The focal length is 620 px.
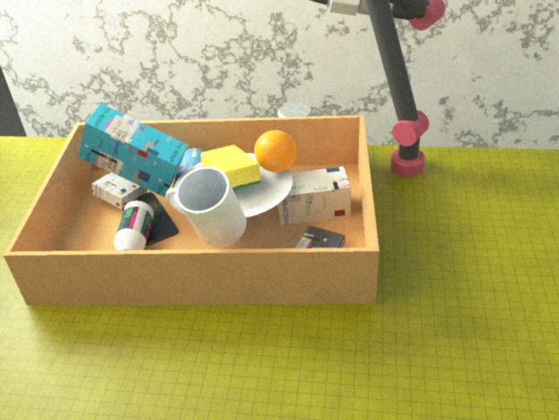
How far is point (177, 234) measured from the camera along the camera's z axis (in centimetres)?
119.1

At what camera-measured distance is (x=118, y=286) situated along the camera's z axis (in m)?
1.03

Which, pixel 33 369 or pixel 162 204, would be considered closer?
pixel 33 369

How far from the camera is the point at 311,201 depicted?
1.17m

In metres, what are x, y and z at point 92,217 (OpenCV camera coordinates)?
(-0.376, 0.015, 1.247)

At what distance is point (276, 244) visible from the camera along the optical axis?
115.4cm

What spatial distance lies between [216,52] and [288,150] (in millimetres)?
600

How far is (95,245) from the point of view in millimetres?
1181

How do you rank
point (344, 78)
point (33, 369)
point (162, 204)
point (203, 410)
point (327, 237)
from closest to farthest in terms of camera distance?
point (203, 410) < point (33, 369) < point (327, 237) < point (162, 204) < point (344, 78)

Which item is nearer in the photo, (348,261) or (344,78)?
(348,261)

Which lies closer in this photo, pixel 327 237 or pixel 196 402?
pixel 196 402

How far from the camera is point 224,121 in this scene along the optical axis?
4.194 feet

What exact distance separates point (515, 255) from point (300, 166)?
1.561ft

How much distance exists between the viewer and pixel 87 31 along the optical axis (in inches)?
64.50

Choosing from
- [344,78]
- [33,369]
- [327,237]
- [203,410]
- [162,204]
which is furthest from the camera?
[344,78]

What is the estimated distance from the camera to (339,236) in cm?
112.4

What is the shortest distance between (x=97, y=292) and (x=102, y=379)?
159 millimetres

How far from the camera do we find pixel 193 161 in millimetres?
1262

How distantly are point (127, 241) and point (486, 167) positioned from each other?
29.33 inches

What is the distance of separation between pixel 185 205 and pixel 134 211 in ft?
0.61

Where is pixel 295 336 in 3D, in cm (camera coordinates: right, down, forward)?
(2.6, 20.1, 99.0)

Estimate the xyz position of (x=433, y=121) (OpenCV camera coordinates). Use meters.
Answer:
(0.417, -0.240, 1.678)

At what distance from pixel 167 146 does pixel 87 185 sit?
261 mm
